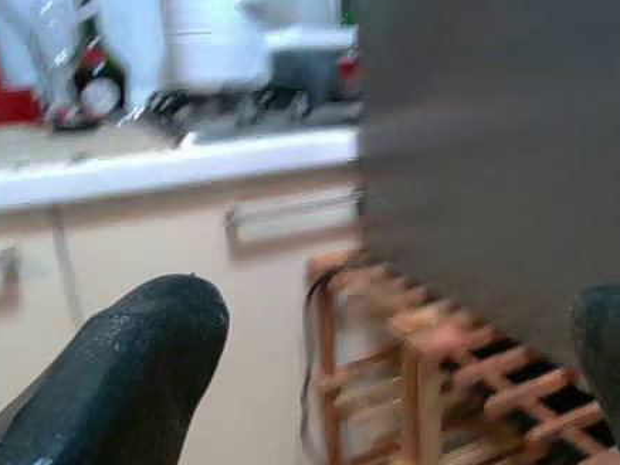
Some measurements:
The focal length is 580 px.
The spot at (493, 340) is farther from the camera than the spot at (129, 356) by 0.48 metres.
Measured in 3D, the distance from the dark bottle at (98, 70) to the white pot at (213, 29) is 0.22 metres.
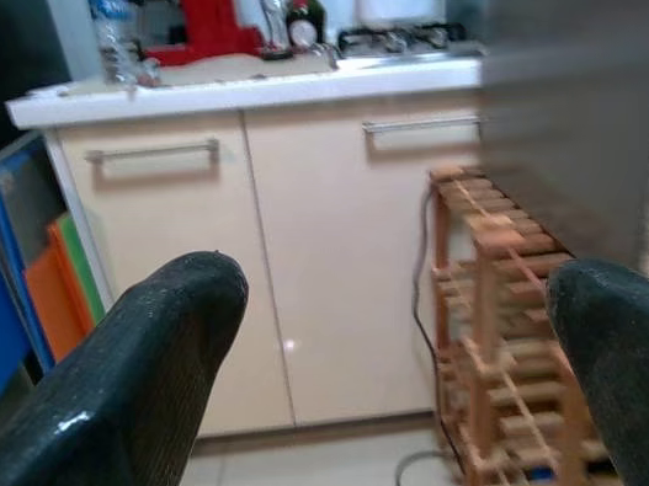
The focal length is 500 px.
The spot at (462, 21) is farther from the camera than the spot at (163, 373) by 0.95 metres.
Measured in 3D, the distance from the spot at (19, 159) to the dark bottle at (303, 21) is 0.63 metres.
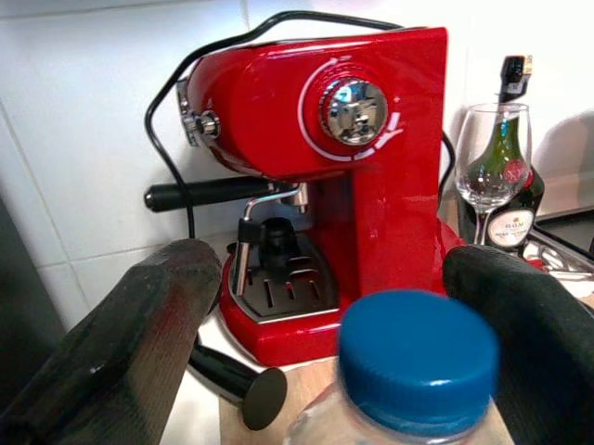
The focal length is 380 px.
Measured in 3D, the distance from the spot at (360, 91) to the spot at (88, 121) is 0.35 metres.
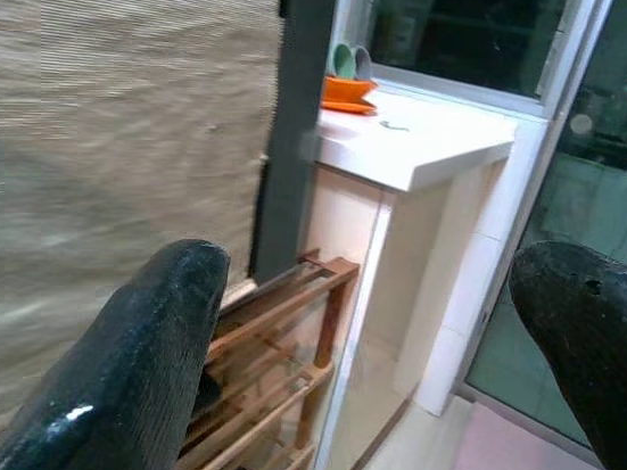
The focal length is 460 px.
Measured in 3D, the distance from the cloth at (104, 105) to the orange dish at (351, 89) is 0.64 metres.
